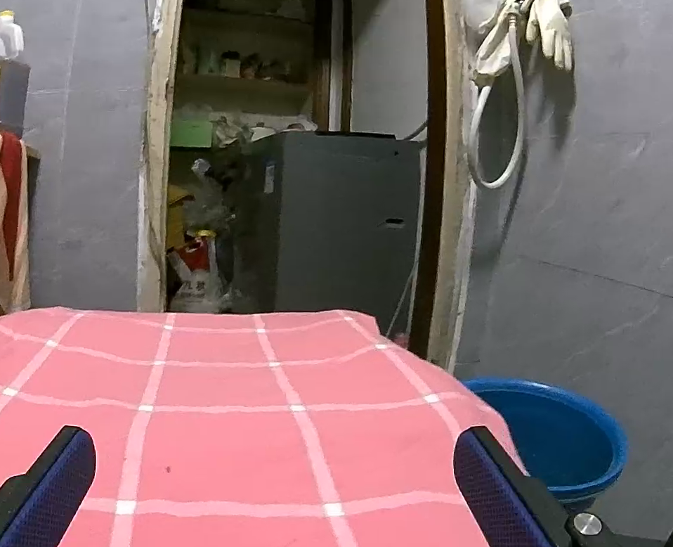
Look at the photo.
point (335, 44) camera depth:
201.5 centimetres
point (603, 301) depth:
76.9 centimetres
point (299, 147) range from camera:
121.5 centimetres
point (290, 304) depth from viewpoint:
128.7 centimetres
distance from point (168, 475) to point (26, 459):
8.5 centimetres
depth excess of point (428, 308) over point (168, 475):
93.3 centimetres
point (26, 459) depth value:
17.7 centimetres
